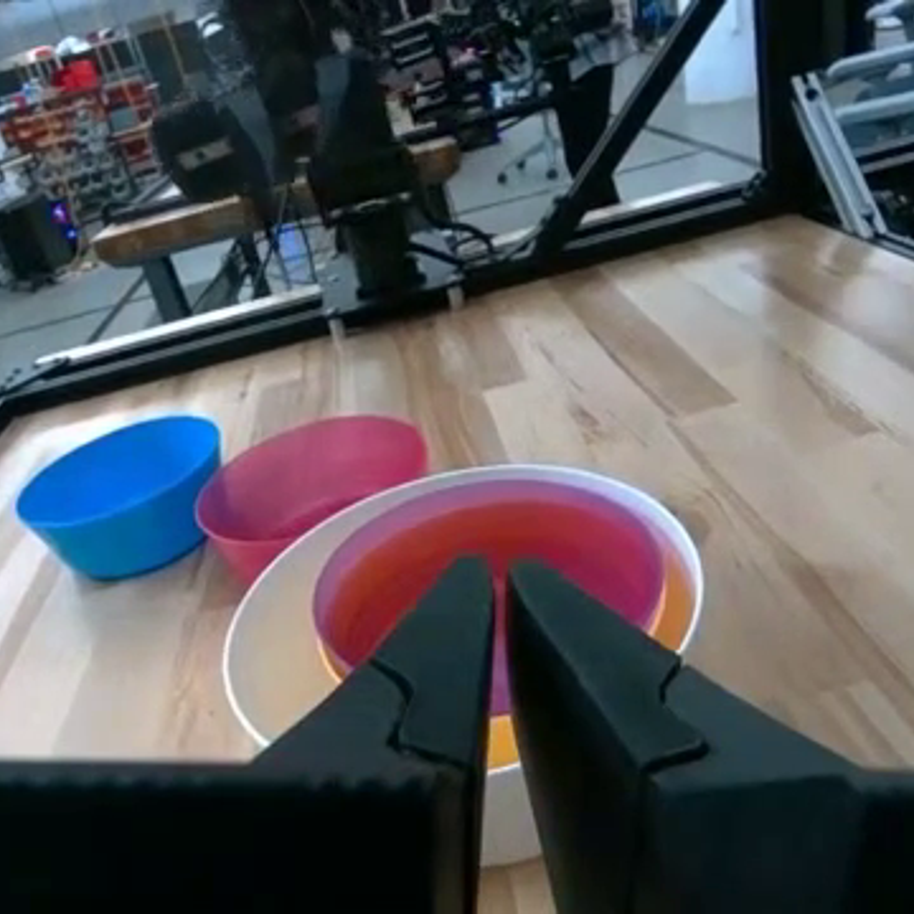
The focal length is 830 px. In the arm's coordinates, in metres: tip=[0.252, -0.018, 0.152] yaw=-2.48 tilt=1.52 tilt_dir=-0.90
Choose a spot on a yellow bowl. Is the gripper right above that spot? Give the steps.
Yellow bowl: at (684, 602)
Going straight down, the gripper lands: below the image
Error right in the image ≈ 0.049 m
Error up in the image ≈ 0.117 m
Image right, in the arm's axes = (cos(yaw), sin(yaw)) = (cos(-2.48), sin(-2.48)) = (-0.789, -0.614)
Image up, in the arm's axes = (-sin(yaw), cos(yaw)) = (0.614, -0.789)
Move = error right * image right + error up * image up = 0.049 * (-0.789, -0.614) + 0.117 * (0.614, -0.789) = (0.033, -0.122) m
Goal = tip + move = (0.252, -0.018) + (0.033, -0.122) = (0.285, -0.140) m
Length of the move = sqrt(0.033^2 + (-0.122)^2) = 0.126 m
Lined up (within 0.02 m)? 0.126 >= 0.02, so no
